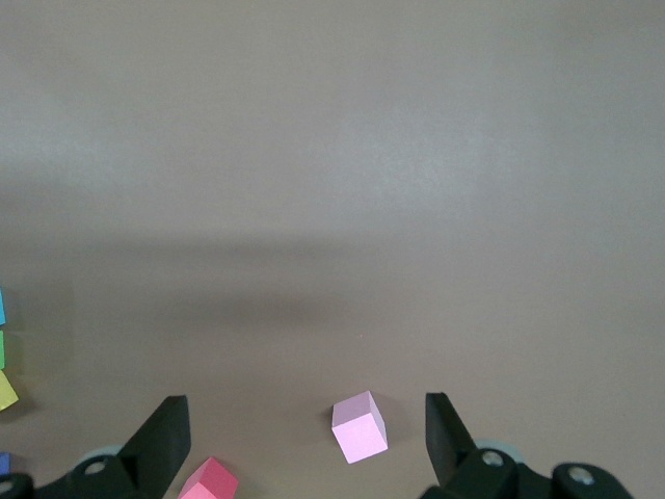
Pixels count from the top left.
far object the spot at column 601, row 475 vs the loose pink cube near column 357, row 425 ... The loose pink cube near column 357, row 425
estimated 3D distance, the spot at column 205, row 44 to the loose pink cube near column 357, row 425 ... 564 millimeters
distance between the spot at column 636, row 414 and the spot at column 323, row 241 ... 535 millimeters
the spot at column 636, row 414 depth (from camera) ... 598 millimeters
